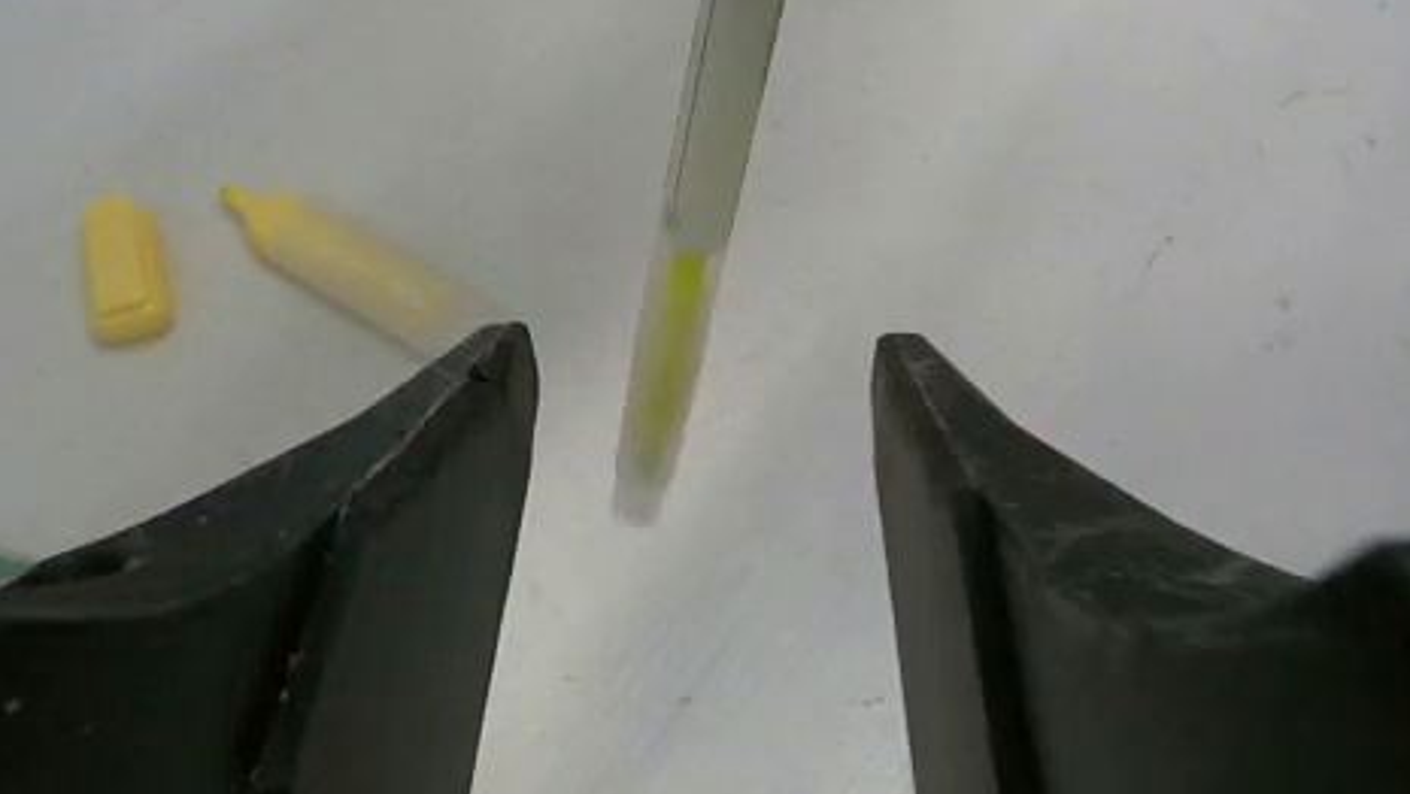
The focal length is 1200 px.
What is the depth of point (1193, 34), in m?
0.509
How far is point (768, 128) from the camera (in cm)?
44.9
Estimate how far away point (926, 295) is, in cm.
42.4
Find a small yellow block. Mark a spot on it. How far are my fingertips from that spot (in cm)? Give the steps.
Where the fingertips would meet: pixel (698, 357), depth ≈ 14.9 cm
Small yellow block: pixel (128, 274), depth ≈ 36.3 cm
Ahead = object depth − fingertip depth = 36.3 − 14.9 = 21.4 cm
Right of the fingertips ≈ -18.2 cm
Down from the fingertips ≈ -0.1 cm
Straight-line distance = √(ahead² + right² + down²) = √(21.4² + (-18.2)² + (-0.1)²) = 28.1 cm
